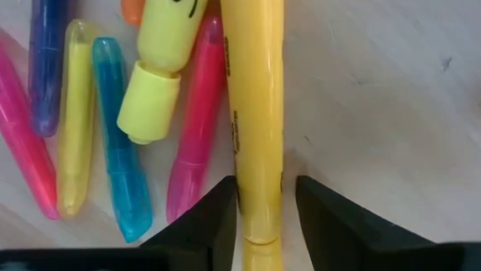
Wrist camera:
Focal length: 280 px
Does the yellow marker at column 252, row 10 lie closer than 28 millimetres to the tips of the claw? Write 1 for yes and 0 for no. 0
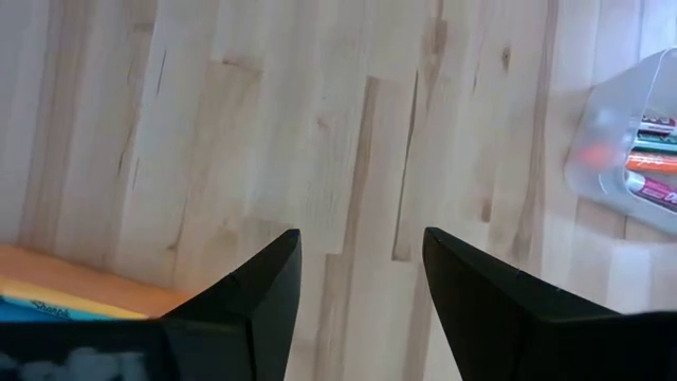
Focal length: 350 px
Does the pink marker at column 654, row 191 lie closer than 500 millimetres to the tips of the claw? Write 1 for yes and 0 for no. 1
